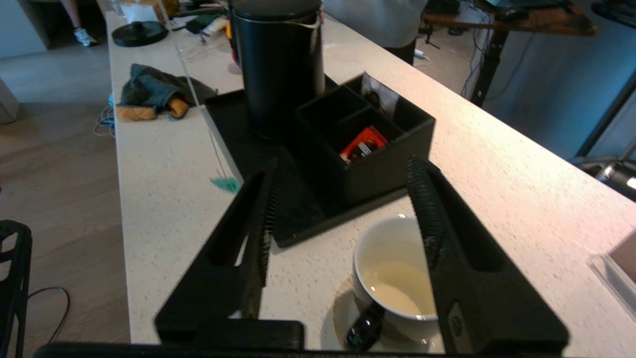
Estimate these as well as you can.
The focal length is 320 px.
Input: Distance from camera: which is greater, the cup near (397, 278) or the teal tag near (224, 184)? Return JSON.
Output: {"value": "teal tag"}
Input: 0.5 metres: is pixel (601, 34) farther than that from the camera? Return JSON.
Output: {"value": true}
